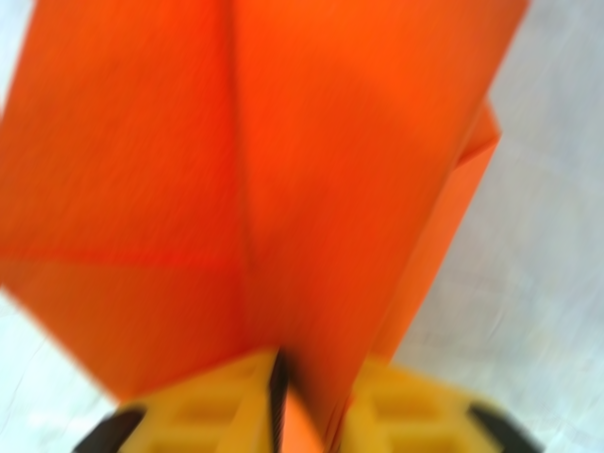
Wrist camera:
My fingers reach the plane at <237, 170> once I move 1.5 cm to the left, 4.8 cm up and 1.1 cm forward.
